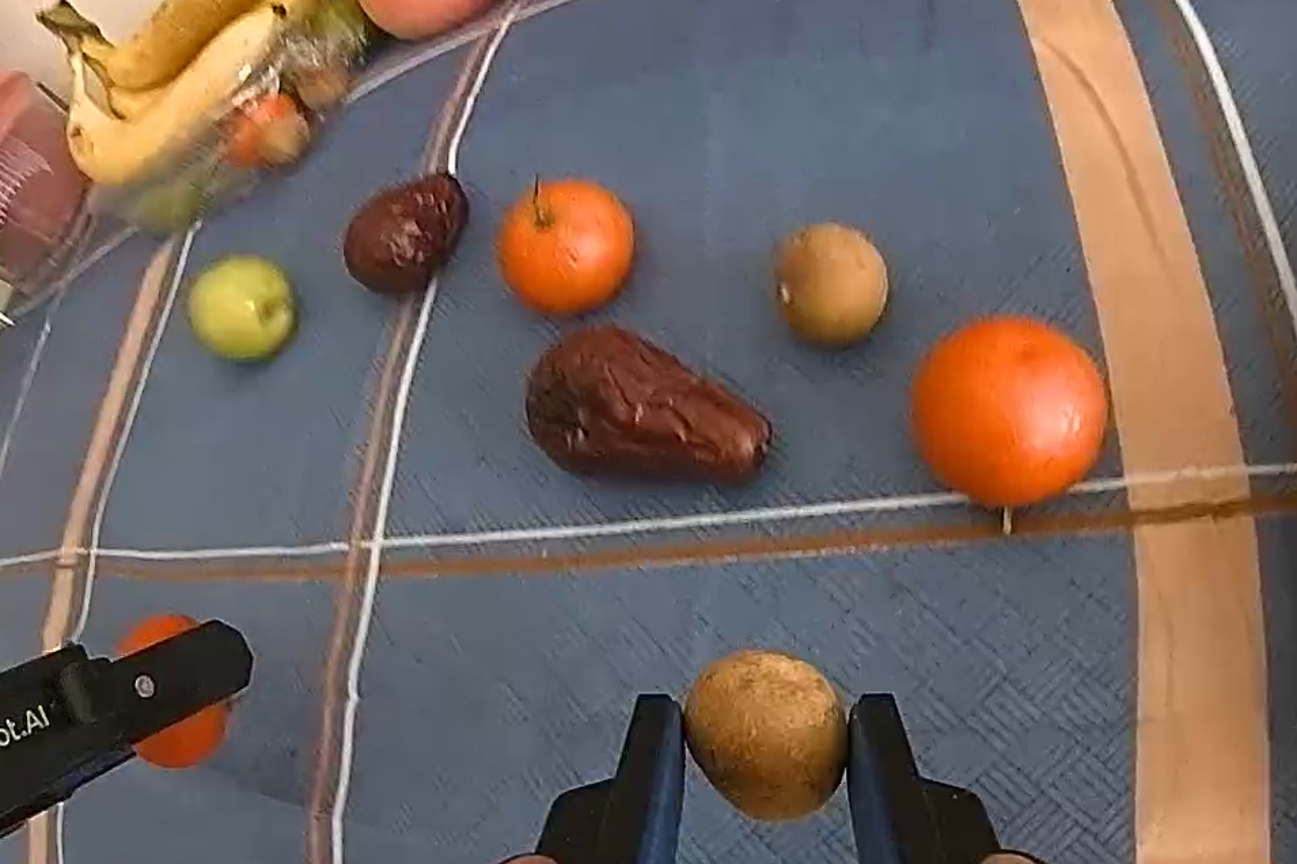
Assuming they are the same real size, which would fill more of this camera's frame, the small brown fruit near (762,715) or the dark date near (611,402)?
the small brown fruit
From the viewpoint of someone looking out from the camera, is the green fruit near (242,310) on their right or left?
left
If you read the image row by row starting at the bottom edge, which of the dark date or the small brown fruit near (762,715) comes up first?
the small brown fruit
If a grayscale depth render shows close things white and distant things black, which would be blacker, the dark date or the green fruit near (242,310)?
the green fruit
Loading items starting from the right side of the image, is the small brown fruit near (762,715) loaded after or before the green fruit near (242,310)?
before
